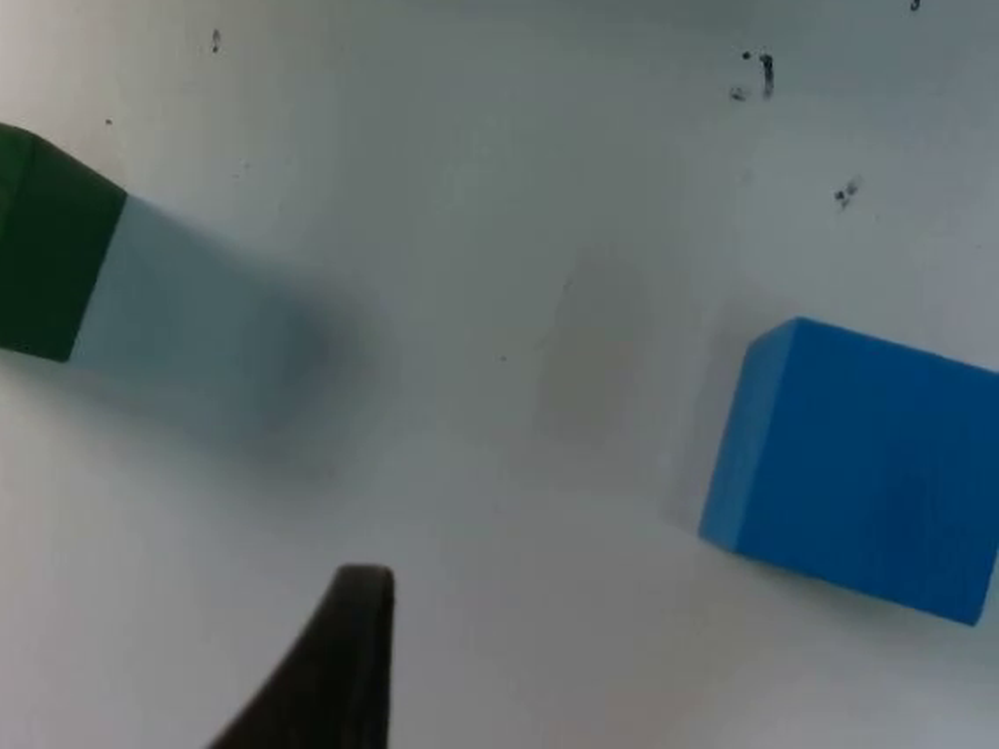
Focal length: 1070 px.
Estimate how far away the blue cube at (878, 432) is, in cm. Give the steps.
Real size ≈ 5.1 cm
Opposite edges: (835, 583), (903, 345)
Size in pixels = √((903 - 835)² + (583 - 345)²) = 248 px
Depth = focal length · real size / size in pixels = 1070 · 5.1 / 248 = 22.0 cm
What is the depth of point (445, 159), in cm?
28.7
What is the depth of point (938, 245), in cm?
27.1
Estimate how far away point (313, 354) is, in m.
0.28
